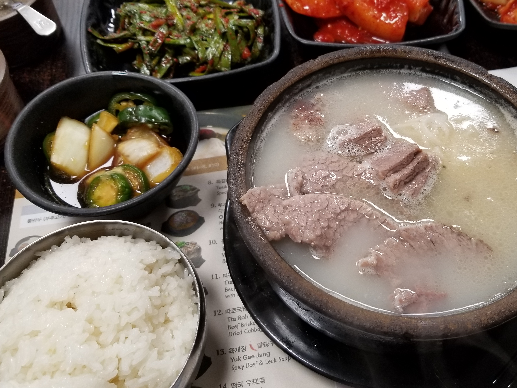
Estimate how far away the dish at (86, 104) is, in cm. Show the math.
Opposite edges: (5, 145), (197, 145)
True span ~ 12.2 cm
Span in pixels = 197 - 5 = 192 px
Focal length ~ 510 px
Distance = focal length * true span / span in pixels = 510 * 12.2 / 192 = 32.4 cm
